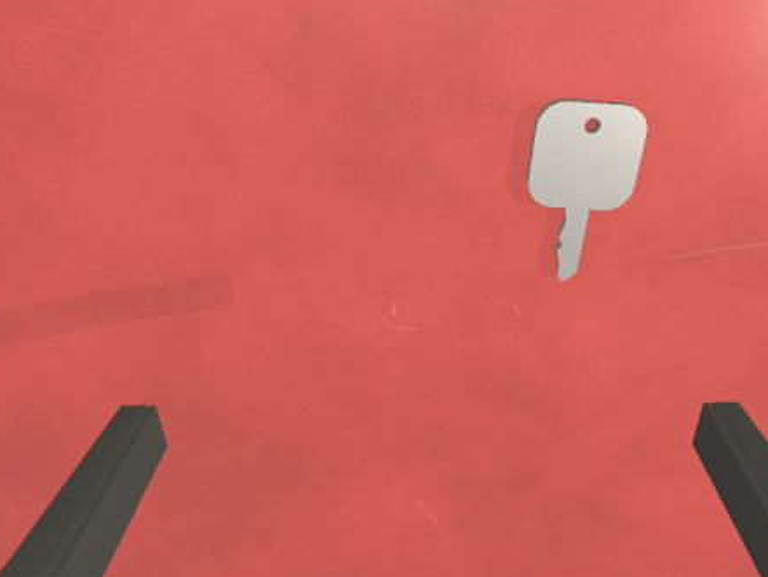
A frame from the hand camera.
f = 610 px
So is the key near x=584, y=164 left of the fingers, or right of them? right
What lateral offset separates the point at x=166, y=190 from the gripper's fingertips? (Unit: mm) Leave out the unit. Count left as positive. 71
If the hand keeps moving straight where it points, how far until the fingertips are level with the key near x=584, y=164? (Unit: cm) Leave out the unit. 7.1
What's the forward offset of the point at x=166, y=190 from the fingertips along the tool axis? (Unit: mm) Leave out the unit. 76
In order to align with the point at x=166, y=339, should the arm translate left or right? left
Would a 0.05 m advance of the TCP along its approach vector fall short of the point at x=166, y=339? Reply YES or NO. YES
